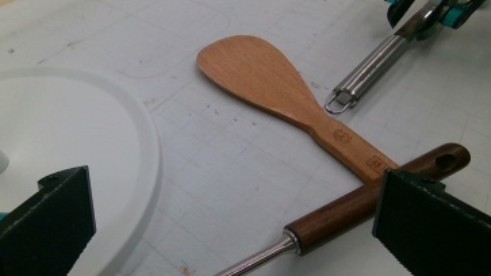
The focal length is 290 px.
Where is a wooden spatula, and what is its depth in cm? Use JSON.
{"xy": [241, 61], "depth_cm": 25.9}
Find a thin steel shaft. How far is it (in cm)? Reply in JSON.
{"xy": [234, 272], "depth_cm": 14.4}
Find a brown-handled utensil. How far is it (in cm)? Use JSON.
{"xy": [318, 226], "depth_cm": 14.8}
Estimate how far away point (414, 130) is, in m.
0.221
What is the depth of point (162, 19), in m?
0.315
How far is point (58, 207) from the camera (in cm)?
7.7
